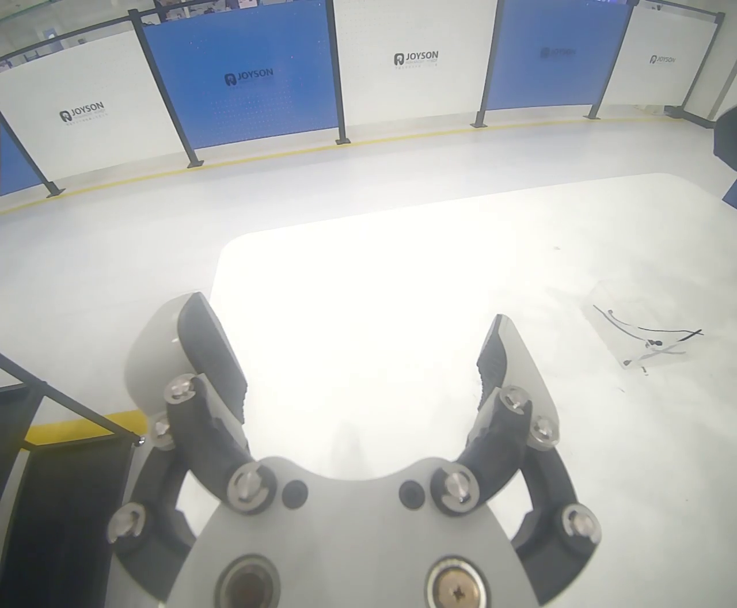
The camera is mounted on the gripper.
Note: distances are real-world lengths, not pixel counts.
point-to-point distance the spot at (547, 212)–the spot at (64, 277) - 2.65 m
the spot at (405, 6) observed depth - 2.07 m
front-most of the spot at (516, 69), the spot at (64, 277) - the spot at (64, 277)
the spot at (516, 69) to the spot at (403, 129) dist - 1.21 m
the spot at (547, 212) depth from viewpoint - 0.49 m
